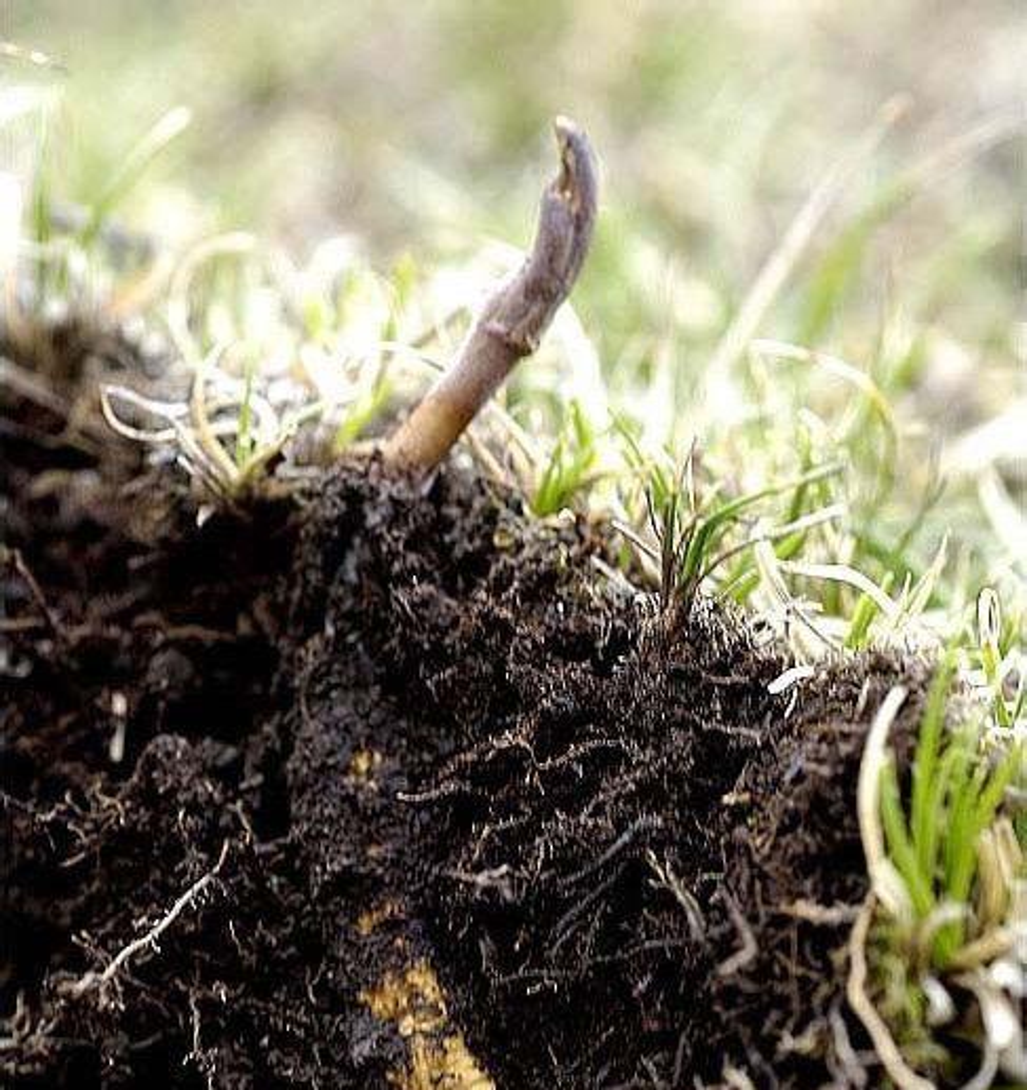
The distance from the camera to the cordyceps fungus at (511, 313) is 18 cm.
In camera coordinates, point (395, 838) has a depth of 17 cm.
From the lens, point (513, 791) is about 17 cm away.
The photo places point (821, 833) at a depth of 15 cm.
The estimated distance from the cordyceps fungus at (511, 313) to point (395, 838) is 4 cm.
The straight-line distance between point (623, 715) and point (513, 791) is 1 cm.
